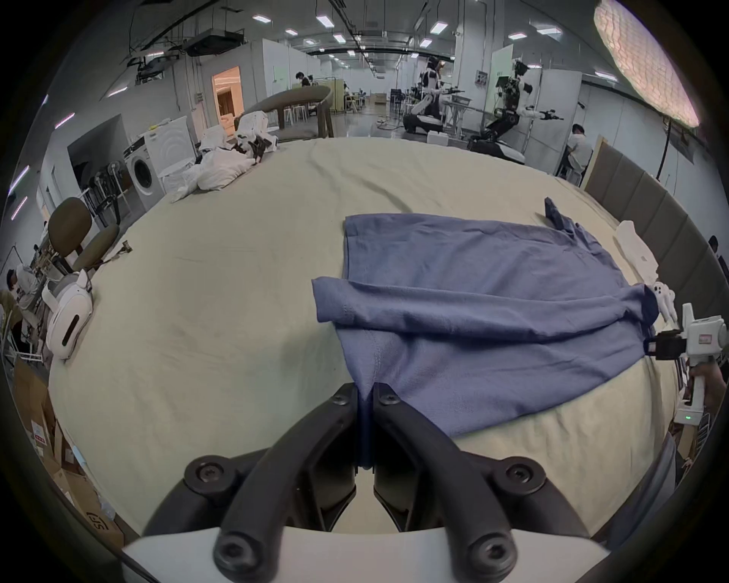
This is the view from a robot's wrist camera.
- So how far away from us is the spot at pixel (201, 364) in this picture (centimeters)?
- 16.6 cm.
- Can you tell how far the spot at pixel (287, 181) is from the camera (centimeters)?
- Roughly 42.3 cm from the viewpoint.
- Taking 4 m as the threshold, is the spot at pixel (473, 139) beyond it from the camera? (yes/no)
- No
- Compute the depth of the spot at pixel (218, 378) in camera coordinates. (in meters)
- 0.159 m from the camera.
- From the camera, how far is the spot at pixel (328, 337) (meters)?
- The camera is 0.192 m from the spot at pixel (328, 337).
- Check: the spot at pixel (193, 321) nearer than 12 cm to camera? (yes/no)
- No
